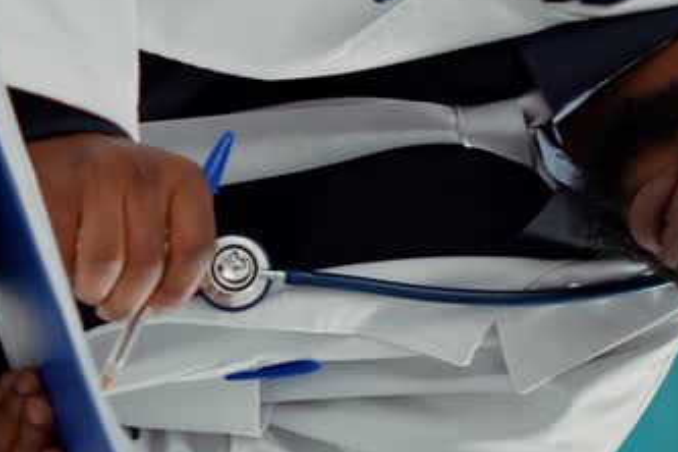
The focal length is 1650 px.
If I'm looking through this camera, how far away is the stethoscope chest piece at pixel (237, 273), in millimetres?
970 mm.

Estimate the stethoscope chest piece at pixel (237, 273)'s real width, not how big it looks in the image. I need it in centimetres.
4.2 cm.

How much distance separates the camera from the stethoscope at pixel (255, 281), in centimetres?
97.0 cm.

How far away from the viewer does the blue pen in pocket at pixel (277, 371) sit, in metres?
1.012 m.

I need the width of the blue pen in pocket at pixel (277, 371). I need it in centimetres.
0.9 cm.

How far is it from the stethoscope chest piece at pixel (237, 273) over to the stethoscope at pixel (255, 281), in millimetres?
12 mm.

